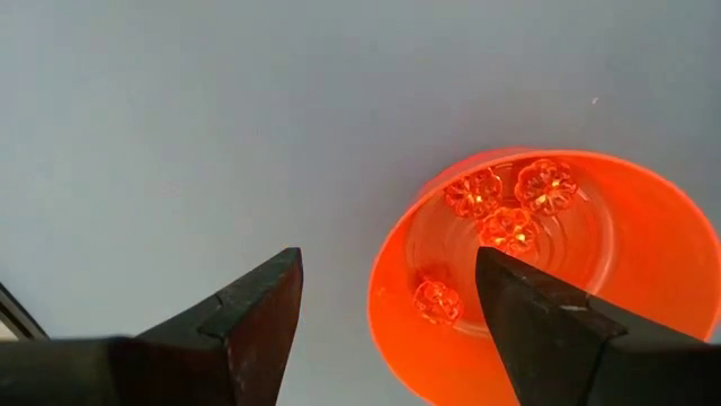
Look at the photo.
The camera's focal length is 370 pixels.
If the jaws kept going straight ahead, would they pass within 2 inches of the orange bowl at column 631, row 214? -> No.
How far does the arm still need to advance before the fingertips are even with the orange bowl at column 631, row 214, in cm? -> About 3.5 centimeters.
